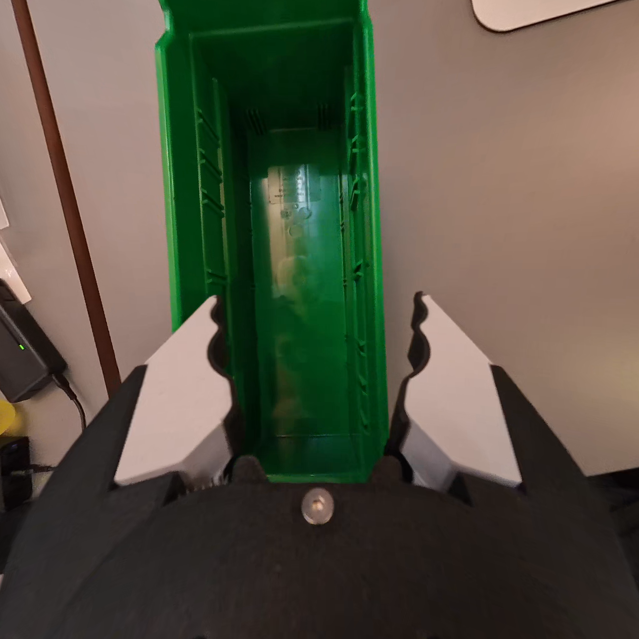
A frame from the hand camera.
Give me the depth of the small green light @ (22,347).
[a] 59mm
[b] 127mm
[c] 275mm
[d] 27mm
[c]
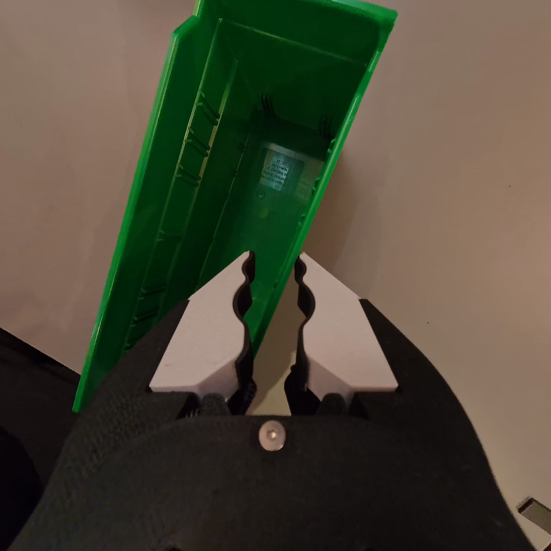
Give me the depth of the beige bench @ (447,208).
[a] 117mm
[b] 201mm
[b]
